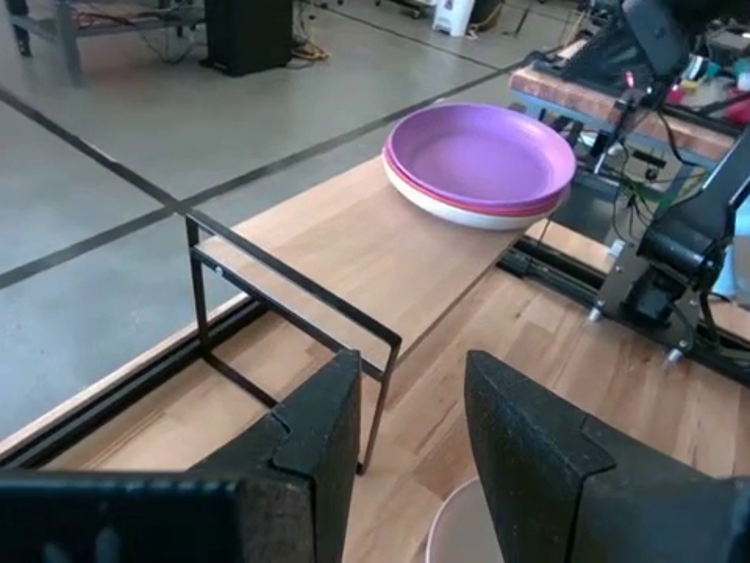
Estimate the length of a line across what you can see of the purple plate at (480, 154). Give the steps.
Actual size ≈ 19.9 cm
Edges: (387, 139), (573, 171)
Apparent size = √((573 - 387)² + (171 - 139)²) = 189 px
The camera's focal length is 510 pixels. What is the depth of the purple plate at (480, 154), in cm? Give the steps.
Depth = focal length · actual size / apparent size = 510 · 19.9 / 189 = 53.7 cm
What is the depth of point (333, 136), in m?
3.05
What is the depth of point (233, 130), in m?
2.92
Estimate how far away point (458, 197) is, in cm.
49.1
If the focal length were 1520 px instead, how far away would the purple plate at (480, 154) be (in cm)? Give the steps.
Depth = focal length · actual size / apparent size = 1520 · 19.9 / 189 = 160.0 cm
